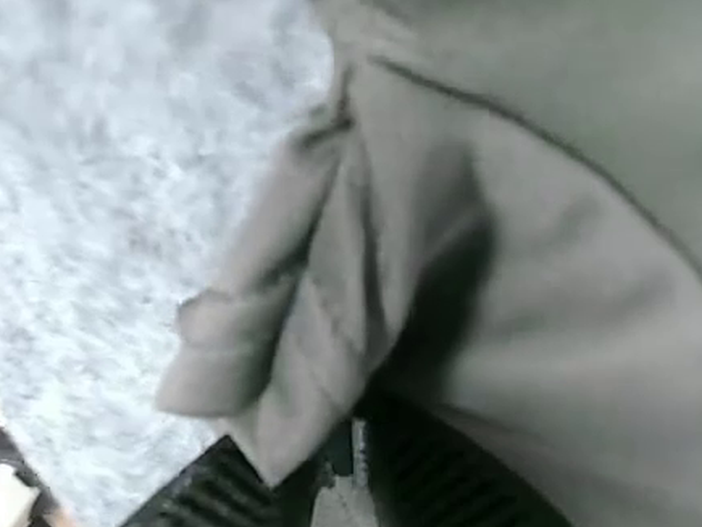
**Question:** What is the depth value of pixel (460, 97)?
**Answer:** 0.093 m

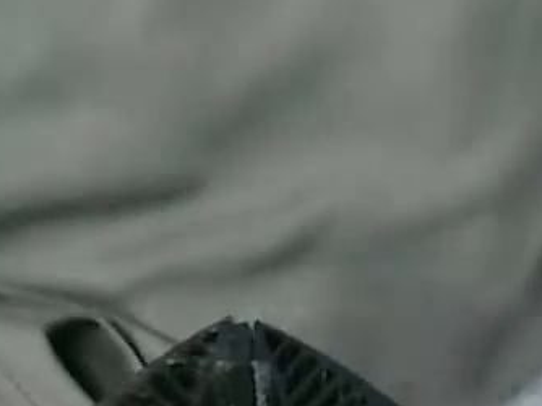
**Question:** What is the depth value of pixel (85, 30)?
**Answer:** 0.156 m

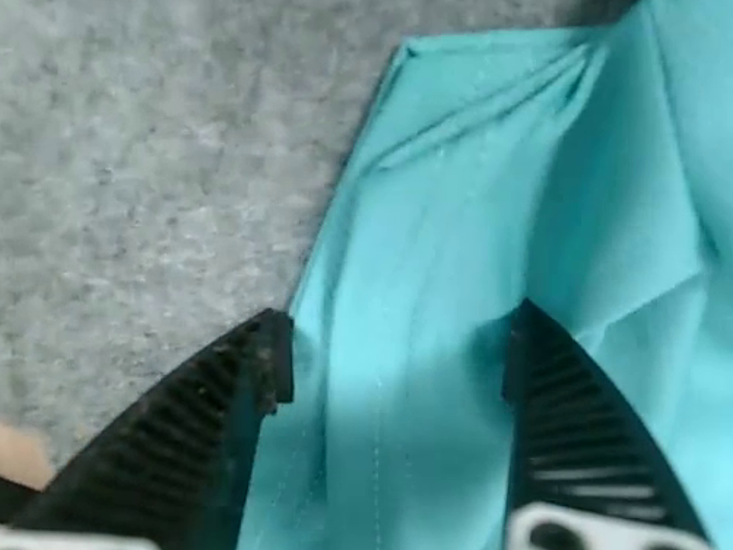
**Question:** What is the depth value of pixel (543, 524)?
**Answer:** 0.080 m

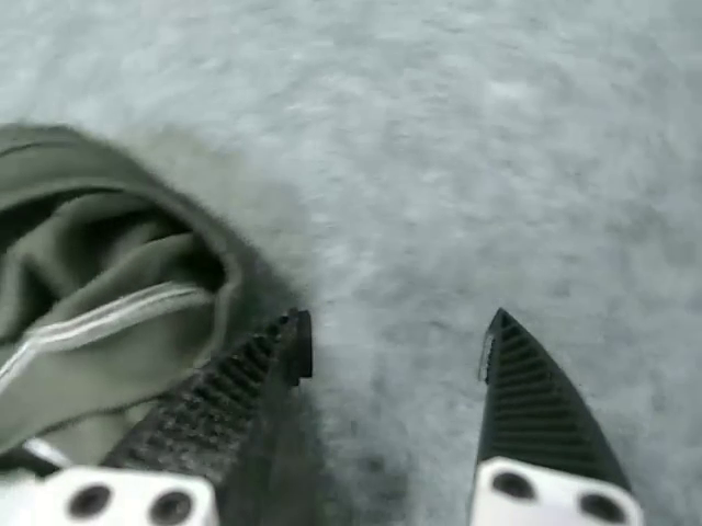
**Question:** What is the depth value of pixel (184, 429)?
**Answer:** 0.086 m

